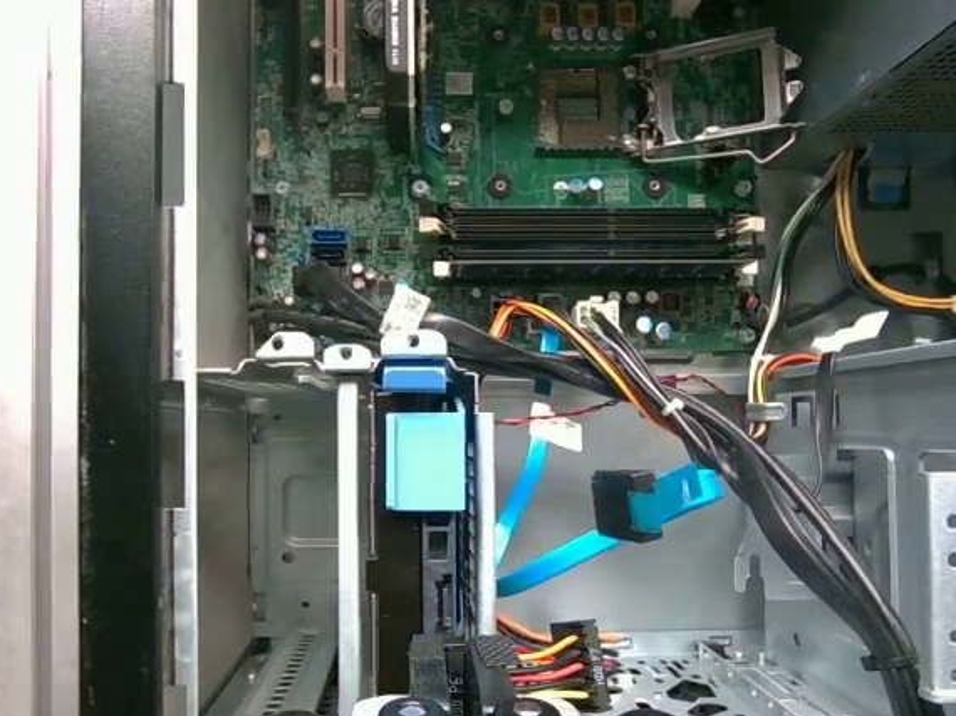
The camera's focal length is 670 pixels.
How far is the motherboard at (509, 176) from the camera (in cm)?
32.5
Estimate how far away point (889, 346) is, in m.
0.235
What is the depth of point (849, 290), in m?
0.325
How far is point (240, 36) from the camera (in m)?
0.306
